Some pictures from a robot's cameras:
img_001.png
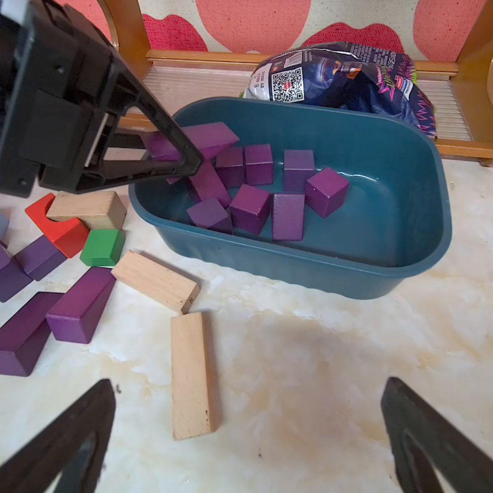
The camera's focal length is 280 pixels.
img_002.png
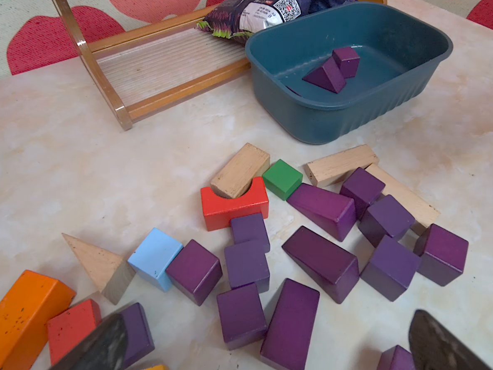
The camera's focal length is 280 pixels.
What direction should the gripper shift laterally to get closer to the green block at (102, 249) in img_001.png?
left
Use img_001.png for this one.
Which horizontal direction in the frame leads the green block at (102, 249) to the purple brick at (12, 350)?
left
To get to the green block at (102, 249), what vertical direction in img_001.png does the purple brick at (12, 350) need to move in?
up
